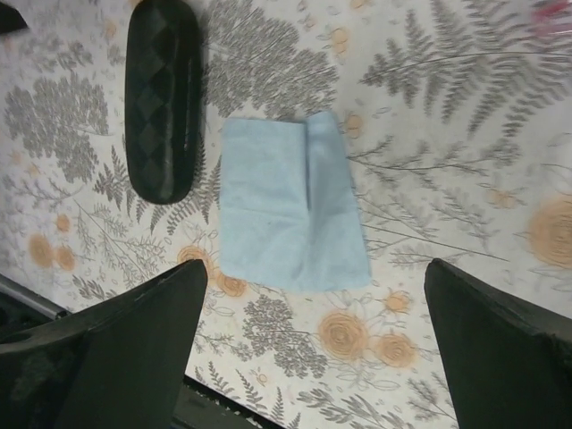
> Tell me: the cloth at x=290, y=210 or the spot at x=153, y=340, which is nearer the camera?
The spot at x=153, y=340
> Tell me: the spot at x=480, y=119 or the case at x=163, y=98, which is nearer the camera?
The spot at x=480, y=119
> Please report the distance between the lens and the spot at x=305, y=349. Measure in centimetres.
31.9 centimetres
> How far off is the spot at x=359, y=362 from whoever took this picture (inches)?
11.8 inches
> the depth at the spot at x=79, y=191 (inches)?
16.1 inches
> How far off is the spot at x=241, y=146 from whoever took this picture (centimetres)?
31.5 centimetres
